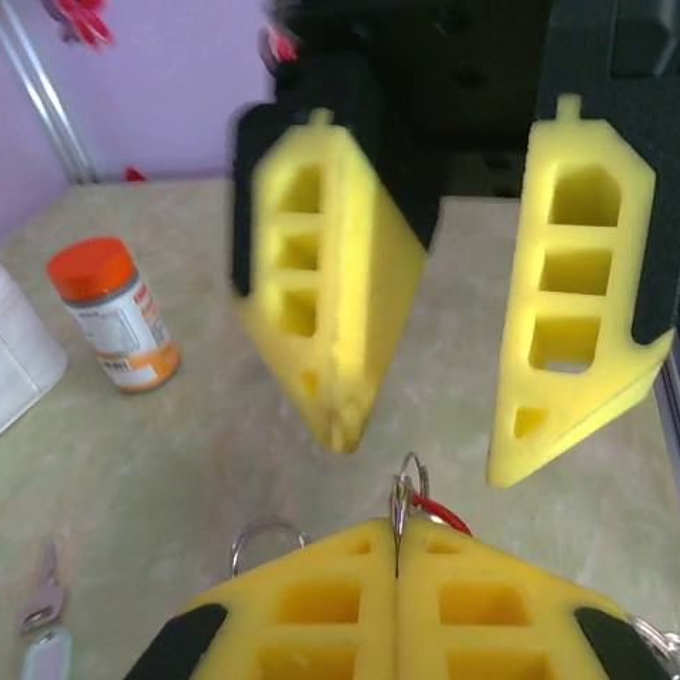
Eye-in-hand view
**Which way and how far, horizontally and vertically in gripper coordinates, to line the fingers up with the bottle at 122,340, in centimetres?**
The alignment correction needed for the bottle at 122,340 in the tool frame is 19.5 centimetres to the left and 11.8 centimetres down.

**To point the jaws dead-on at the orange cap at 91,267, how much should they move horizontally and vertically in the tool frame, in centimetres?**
It's 20.2 centimetres to the left and 6.2 centimetres down.

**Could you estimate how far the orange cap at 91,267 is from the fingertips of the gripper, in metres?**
It measures 0.340 metres.

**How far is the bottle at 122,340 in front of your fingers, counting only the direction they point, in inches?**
Roughly 10.5 inches.

